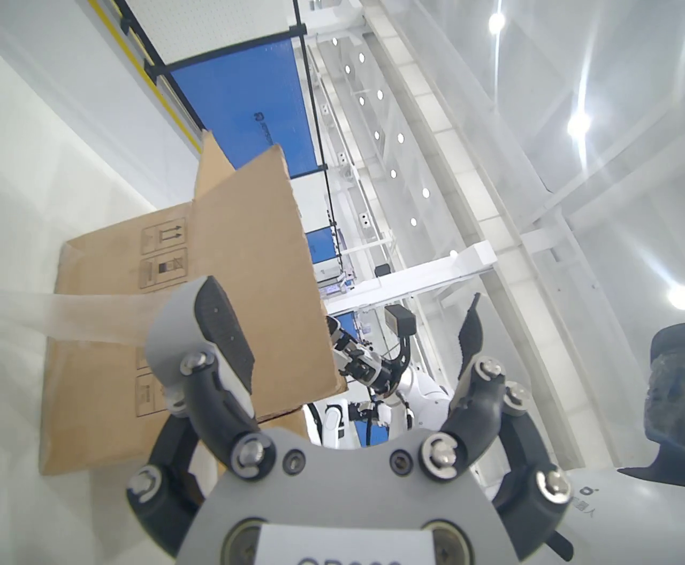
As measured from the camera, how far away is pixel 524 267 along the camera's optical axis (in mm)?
4797

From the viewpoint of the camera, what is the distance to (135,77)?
151.5 centimetres

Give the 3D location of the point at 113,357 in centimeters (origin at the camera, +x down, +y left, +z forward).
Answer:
(6.9, 21.8, 22.3)

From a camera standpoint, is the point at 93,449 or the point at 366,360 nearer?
the point at 93,449

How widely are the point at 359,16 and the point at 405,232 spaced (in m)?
5.25

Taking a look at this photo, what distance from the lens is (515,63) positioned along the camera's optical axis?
12.457 ft

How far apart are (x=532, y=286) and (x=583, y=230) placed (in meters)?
1.28

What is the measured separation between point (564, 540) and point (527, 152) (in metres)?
5.50

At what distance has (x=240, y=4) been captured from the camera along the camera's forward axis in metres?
1.52

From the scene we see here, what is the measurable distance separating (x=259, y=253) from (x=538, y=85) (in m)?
5.40

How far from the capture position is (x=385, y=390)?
0.42m

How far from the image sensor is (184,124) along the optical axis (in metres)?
2.09

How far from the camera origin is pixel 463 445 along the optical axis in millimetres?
61

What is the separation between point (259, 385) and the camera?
0.595 ft

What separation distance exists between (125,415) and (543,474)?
288 millimetres

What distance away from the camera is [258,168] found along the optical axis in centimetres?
24.4

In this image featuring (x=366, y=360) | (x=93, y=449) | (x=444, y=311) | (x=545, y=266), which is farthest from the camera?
(x=444, y=311)

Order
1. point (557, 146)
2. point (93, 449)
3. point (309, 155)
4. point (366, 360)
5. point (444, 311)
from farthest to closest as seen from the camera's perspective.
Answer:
point (444, 311) → point (557, 146) → point (309, 155) → point (366, 360) → point (93, 449)

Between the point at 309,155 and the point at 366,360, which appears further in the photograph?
the point at 309,155

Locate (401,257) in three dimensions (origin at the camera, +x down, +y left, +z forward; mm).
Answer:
(-672, -1407, 6979)

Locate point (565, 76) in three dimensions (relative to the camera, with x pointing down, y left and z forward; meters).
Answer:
(-2.862, -2.992, 3.213)

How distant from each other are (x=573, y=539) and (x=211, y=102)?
2.95 m

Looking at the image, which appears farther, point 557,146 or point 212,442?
point 557,146
